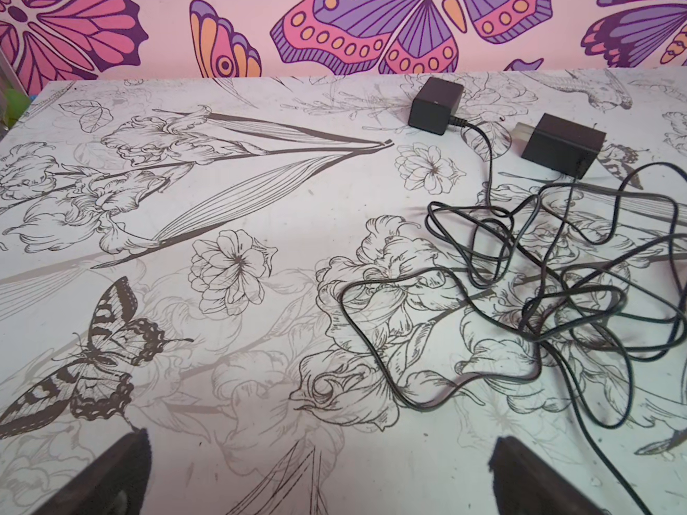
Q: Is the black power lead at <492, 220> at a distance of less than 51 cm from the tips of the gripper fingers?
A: yep
